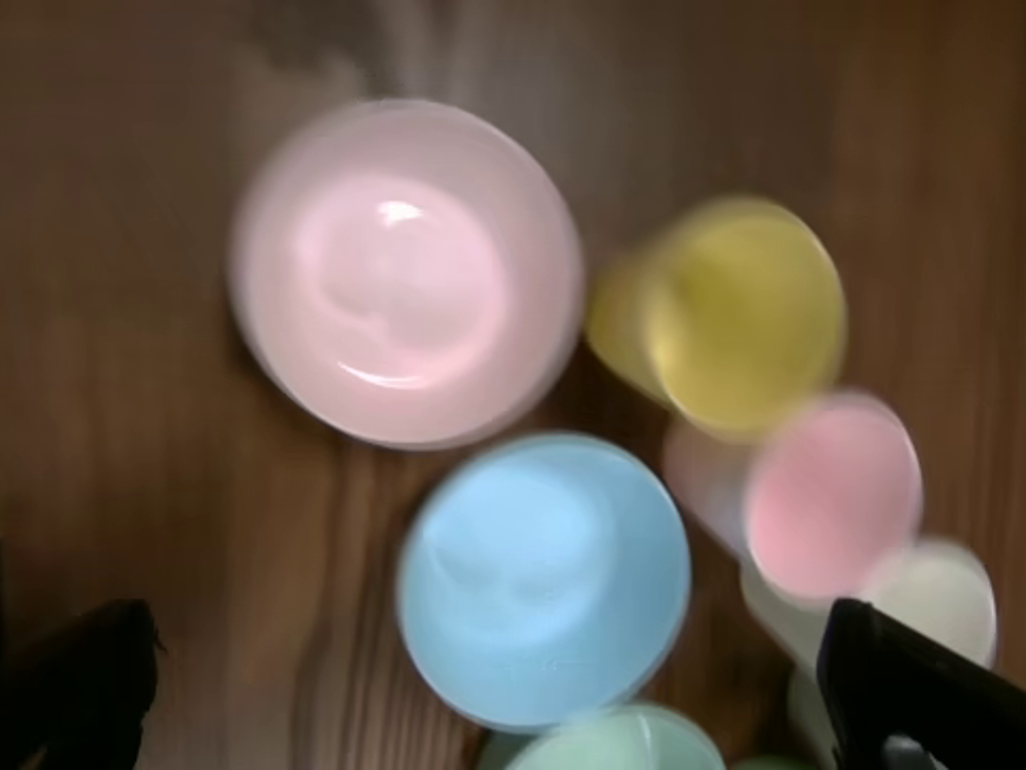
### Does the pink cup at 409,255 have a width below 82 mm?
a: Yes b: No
b

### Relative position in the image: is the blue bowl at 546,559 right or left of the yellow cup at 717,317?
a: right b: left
b

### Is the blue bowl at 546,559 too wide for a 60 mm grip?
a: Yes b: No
a

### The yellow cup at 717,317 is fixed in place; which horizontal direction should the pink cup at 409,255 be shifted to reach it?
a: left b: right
b

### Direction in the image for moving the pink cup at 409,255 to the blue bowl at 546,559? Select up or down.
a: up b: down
b

